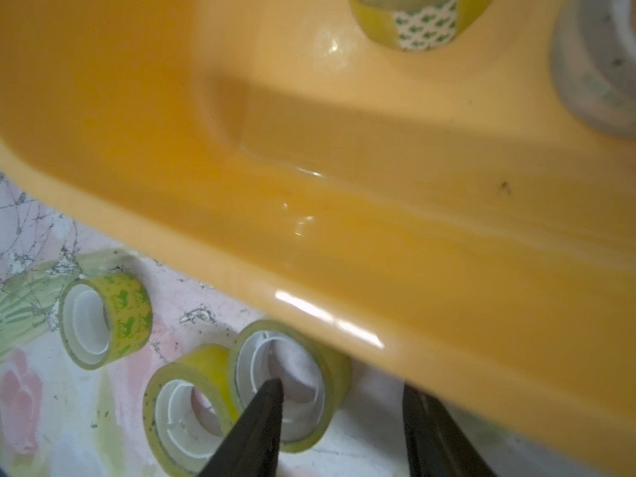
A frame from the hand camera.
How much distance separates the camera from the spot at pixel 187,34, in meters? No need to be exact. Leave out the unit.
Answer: 0.11
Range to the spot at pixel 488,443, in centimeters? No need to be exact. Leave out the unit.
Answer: 9
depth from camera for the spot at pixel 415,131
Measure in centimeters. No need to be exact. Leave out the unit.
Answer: 9
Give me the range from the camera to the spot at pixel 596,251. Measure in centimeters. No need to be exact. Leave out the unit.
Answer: 7
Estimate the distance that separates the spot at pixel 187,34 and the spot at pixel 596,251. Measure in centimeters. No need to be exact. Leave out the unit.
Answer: 15
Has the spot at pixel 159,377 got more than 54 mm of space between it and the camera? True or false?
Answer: True
